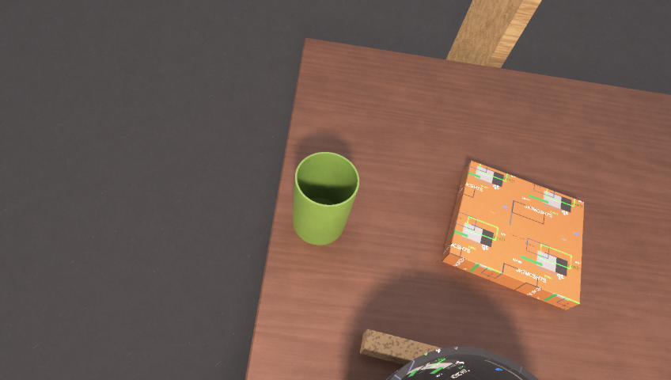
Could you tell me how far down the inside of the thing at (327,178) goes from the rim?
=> ~0.090 meters
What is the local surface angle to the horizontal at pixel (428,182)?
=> ~0°
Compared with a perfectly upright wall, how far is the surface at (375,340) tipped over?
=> ~90°
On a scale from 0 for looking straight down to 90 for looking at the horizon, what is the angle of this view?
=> ~32°
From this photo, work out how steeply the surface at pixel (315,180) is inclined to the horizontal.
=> ~89°
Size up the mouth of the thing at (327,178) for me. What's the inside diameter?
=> ~0.060 meters
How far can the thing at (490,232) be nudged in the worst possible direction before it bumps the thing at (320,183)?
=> ~0.119 meters
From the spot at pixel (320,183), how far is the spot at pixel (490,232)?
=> ~0.204 meters
